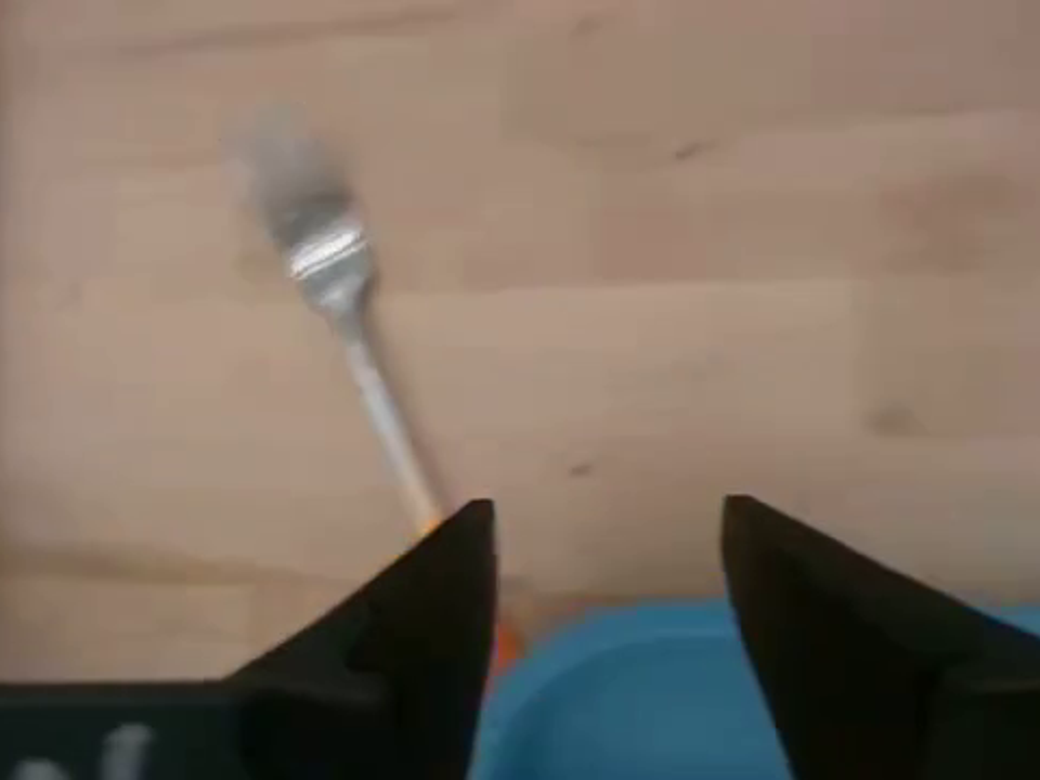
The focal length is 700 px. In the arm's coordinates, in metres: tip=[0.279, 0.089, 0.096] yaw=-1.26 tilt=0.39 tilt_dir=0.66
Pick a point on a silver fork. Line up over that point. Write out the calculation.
Silver fork: at (304, 198)
Going straight down, the gripper lands at: (622, 466)
Error right in the image ~ -0.104 m
Error up in the image ~ 0.087 m
Image right, in the arm's axes = (cos(yaw), sin(yaw)) = (cos(-1.26), sin(-1.26)) = (0.306, -0.952)
Image up, in the arm's axes = (-sin(yaw), cos(yaw)) = (0.952, 0.306)
Move = error right * image right + error up * image up = -0.104 * (0.306, -0.952) + 0.087 * (0.952, 0.306) = (0.051, 0.126) m
New position = tip + move = (0.279, 0.089) + (0.051, 0.126) = (0.330, 0.215) m
Distance to move = sqrt(0.051**2 + 0.126**2) = 0.136 m
Already lined up (within 0.02 m)? 0.136 >= 0.02, so no
